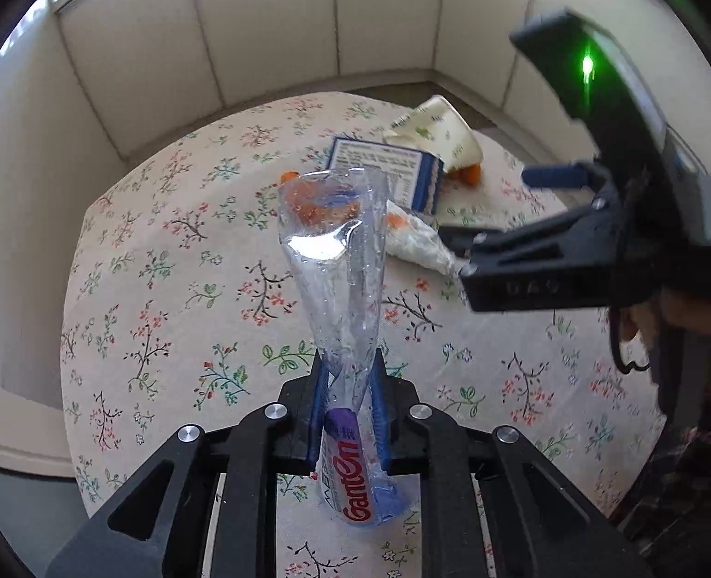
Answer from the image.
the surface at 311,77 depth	758 mm
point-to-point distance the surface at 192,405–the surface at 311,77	991 mm
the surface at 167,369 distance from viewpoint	185 mm
